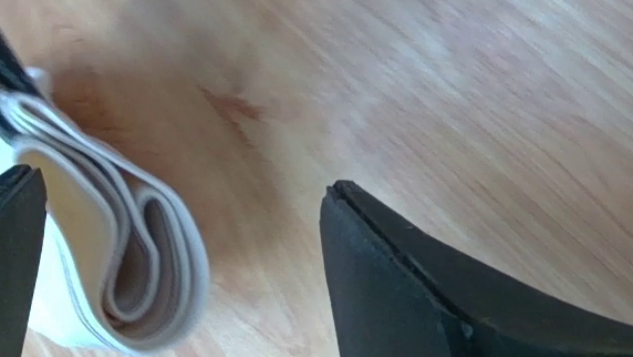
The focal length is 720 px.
Determine whether the surface at x=323, y=322 is positioned at a distance of less than 0.3 m from the camera. Answer yes or no.
Answer: yes
I'd like the distance from the camera to the surface at x=75, y=60. Give it in m. Use a full sentence.
Answer: The depth of the surface at x=75, y=60 is 0.247 m.
Is the surface at x=359, y=217 or is the surface at x=169, y=356 the farther one from the camera? Use a full sentence.
Answer: Of the pair the surface at x=359, y=217 and the surface at x=169, y=356, the one farther out is the surface at x=169, y=356.
What's the z-distance of the surface at x=85, y=22 from the camera? Give it in m. Use a full sentence.
Answer: The scene depth at the surface at x=85, y=22 is 0.240 m.
